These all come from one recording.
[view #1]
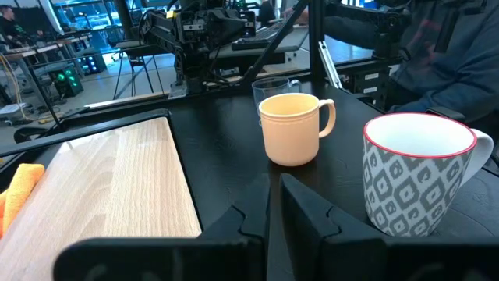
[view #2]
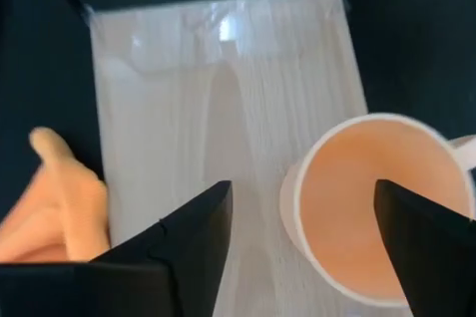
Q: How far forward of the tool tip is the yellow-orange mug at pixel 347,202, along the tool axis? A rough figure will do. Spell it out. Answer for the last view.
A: one hundred nine millimetres
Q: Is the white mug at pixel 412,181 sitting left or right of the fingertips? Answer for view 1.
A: right
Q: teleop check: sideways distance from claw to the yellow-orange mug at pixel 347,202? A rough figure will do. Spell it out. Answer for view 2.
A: right forty-two millimetres
